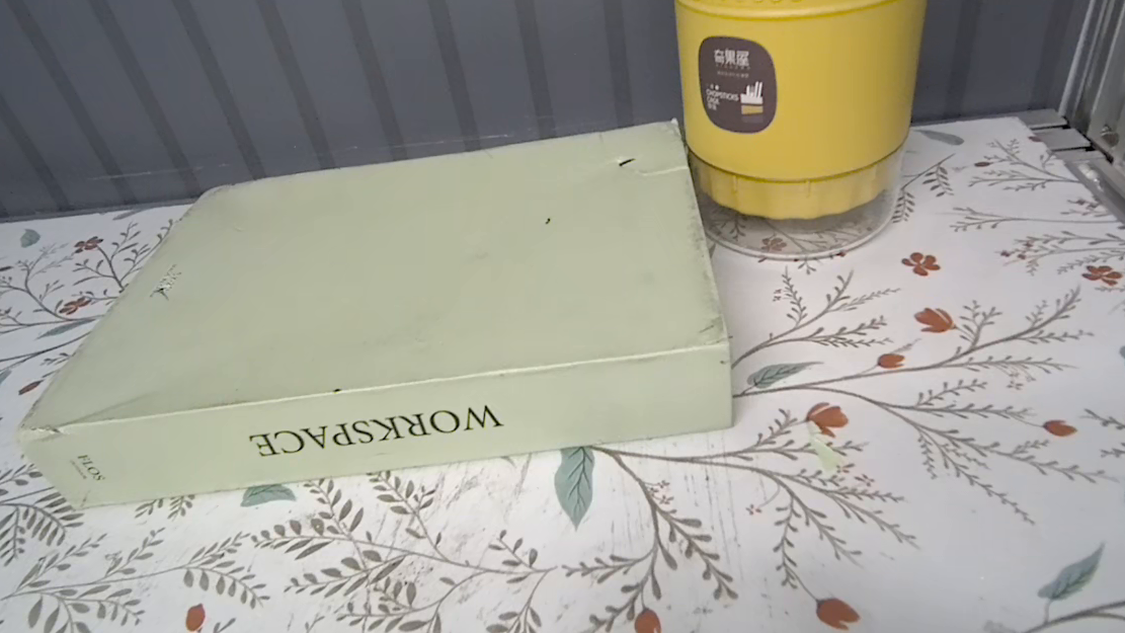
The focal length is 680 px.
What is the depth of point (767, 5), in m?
0.272
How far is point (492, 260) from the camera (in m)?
0.308
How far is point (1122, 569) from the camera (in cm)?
20.9
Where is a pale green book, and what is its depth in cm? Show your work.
Pixel: (468, 306)
Endpoints: (75, 353), (711, 273)
Size in the image = √((711 − 75)² + (353 − 273)²) = 641 px
Real size ≈ 26.8 cm
Depth = focal length × real size ÷ size in the image = 680 × 26.8 ÷ 641 = 28.4 cm
